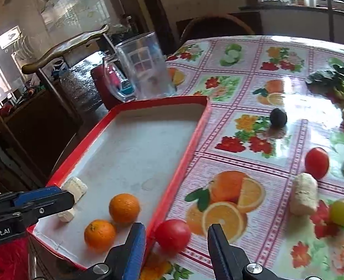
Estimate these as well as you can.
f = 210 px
**Need the farther of pixel (119,16) and the red tomato at (172,235) from the camera. Reply in plain English.**
Pixel (119,16) is the farther one.

**Distance of the table at (276,250) from the lens (meters)? Reply in plain English.**
It's 0.149 meters away.

**camera to pixel (67,200) distance pls
Answer in meters. Reply in plain English.**
Maybe 0.185 meters.

